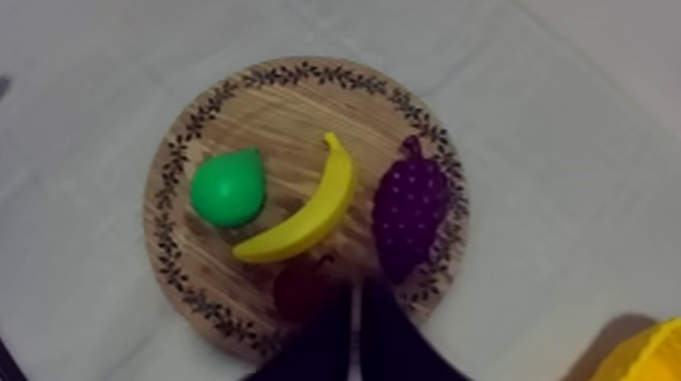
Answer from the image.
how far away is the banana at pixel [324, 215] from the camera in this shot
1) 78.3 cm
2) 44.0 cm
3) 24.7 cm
2)
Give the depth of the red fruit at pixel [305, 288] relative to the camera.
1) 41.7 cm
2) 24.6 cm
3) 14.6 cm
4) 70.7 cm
1)
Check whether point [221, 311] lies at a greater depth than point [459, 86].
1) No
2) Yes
1)
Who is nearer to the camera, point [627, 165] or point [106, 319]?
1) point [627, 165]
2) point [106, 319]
2)
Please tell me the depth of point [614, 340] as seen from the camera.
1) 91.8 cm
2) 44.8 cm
2)
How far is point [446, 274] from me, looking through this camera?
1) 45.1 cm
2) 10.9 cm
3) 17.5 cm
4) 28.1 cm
1)
